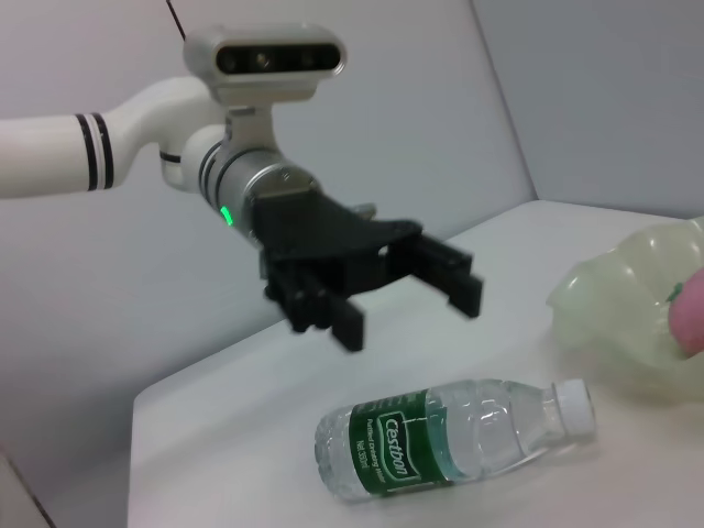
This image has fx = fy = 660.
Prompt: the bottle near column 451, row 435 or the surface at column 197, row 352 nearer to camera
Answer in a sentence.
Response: Checking the bottle near column 451, row 435 against the surface at column 197, row 352, the one with less depth is the bottle near column 451, row 435.

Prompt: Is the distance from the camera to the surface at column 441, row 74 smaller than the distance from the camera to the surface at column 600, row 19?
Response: nope

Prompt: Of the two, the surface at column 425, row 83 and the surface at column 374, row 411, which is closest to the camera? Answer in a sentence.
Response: Comparing how far the surface at column 425, row 83 and the surface at column 374, row 411 are from the camera, the nearer is the surface at column 374, row 411.

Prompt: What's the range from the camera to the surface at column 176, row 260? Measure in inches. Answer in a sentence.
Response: From the lens, the surface at column 176, row 260 is about 33.4 inches away.

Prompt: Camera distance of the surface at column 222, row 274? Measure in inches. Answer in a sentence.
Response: The surface at column 222, row 274 is at a depth of 34.3 inches.

